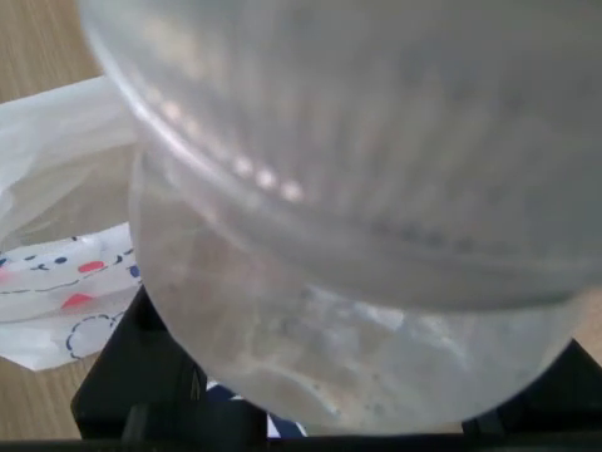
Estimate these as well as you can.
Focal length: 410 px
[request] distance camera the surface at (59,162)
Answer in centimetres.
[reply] 27.9cm.
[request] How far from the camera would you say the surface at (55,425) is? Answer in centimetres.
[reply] 24.2cm.
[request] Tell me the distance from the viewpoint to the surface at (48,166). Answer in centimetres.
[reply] 27.1cm.
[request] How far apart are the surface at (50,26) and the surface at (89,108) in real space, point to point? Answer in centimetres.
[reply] 25.2cm.
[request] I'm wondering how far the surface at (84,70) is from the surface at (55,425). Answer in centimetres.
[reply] 34.2cm.
